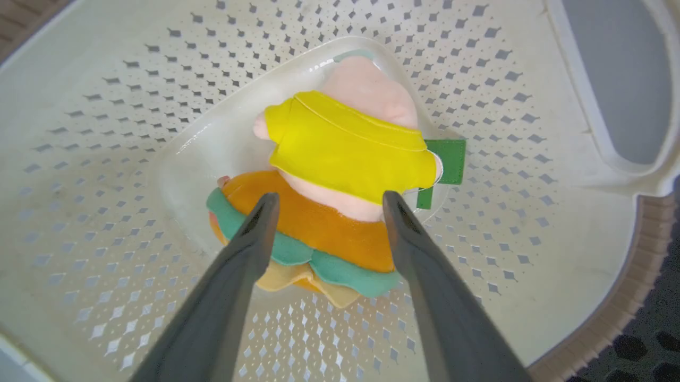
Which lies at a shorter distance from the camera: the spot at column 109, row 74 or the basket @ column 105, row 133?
The spot at column 109, row 74.

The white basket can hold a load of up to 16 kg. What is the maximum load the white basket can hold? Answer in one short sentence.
The white basket can hold up to 16 kg.

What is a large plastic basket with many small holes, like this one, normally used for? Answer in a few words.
Holding or carrying laundry

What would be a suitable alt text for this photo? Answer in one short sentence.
A gripper reaches toward soft toys at the bottom of a white perforated basket.

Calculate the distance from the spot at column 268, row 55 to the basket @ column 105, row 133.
Roughly 0.114 m.

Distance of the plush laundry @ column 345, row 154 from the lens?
Roughly 0.160 m.

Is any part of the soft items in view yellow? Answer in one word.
Yes

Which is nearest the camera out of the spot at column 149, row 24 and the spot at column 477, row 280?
The spot at column 149, row 24.

